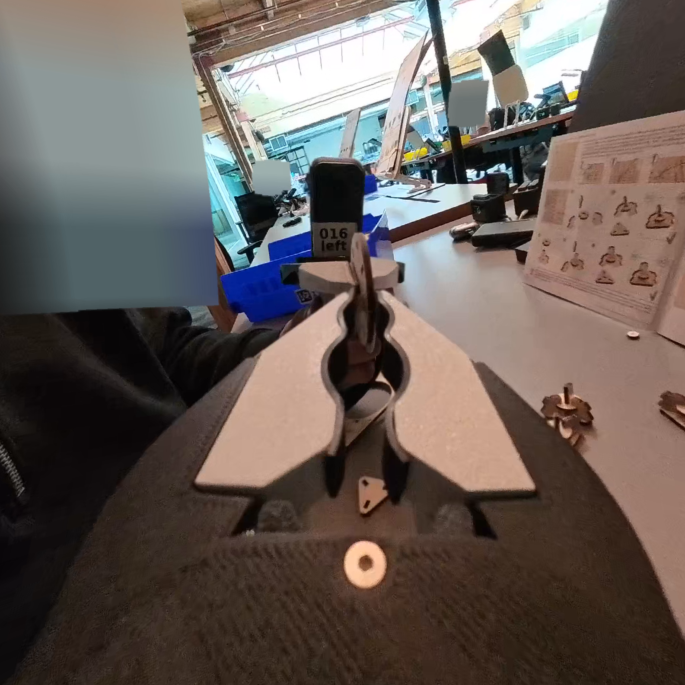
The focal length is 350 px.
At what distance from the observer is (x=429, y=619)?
1.81 inches

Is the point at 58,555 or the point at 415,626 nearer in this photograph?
the point at 415,626

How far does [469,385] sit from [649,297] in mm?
304

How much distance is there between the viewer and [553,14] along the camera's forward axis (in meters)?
4.500

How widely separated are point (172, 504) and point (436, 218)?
908 mm

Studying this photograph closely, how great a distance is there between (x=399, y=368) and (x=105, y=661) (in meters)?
0.076

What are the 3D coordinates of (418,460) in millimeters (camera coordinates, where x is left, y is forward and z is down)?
(-15, 69, 23)

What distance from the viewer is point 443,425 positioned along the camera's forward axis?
0.076 meters

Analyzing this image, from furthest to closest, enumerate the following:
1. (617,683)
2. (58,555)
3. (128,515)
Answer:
(58,555), (128,515), (617,683)

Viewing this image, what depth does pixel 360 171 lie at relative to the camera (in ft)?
0.904

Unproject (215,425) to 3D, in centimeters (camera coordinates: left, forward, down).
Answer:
(2.7, 7.9, 1.7)

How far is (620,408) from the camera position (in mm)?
231

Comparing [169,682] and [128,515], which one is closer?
[169,682]

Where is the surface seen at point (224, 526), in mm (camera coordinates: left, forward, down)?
(19, 61, 30)

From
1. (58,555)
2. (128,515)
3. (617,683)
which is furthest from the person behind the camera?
(58,555)

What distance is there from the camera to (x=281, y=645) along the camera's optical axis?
0.045 m

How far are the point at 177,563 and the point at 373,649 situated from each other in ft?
0.104

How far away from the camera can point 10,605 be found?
18.6 centimetres

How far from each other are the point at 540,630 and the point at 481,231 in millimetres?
639

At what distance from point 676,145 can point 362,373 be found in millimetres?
300

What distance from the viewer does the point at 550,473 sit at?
65 millimetres

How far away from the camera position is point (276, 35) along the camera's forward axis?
187.67 inches

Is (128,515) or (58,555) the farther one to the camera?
(58,555)
